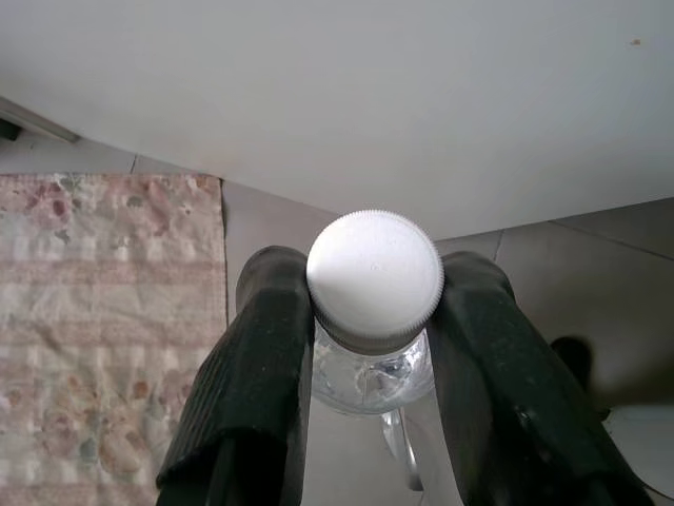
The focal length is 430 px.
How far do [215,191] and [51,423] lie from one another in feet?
1.427

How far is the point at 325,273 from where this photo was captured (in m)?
0.083

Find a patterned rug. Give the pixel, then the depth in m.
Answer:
(94,316), 0.654 m

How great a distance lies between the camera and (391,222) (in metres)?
0.085

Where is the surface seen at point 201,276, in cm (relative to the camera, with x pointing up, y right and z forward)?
(-3.7, -21.1, 65.6)

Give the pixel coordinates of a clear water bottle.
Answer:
(374,276)

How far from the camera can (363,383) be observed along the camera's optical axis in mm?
108

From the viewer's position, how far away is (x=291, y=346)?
0.210 feet

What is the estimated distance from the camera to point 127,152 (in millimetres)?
660

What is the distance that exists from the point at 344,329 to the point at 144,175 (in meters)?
0.664

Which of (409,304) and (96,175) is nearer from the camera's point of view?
(409,304)

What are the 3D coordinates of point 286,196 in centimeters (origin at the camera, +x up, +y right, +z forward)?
(8.4, -7.7, 63.5)

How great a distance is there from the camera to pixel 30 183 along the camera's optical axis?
2.160 ft

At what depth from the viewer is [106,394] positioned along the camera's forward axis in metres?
0.650

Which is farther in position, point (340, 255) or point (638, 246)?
point (638, 246)

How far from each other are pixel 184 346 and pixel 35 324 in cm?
23.5

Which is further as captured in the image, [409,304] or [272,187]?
[272,187]

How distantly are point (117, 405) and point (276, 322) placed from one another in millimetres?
705

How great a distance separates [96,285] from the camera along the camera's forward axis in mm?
656
